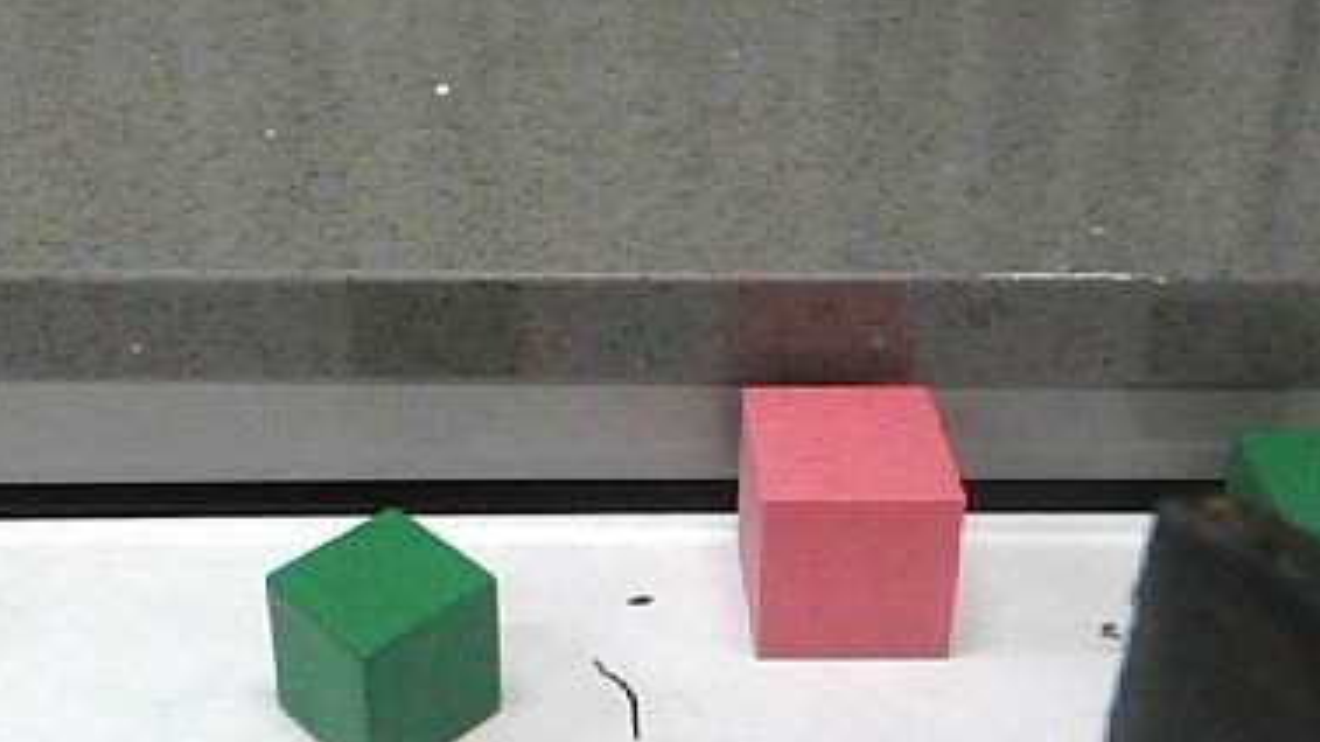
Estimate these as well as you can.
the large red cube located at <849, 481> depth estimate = 51 cm
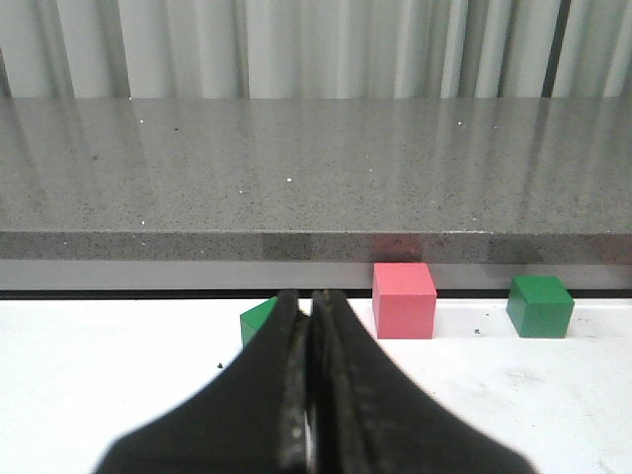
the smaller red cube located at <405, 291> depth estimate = 50 cm
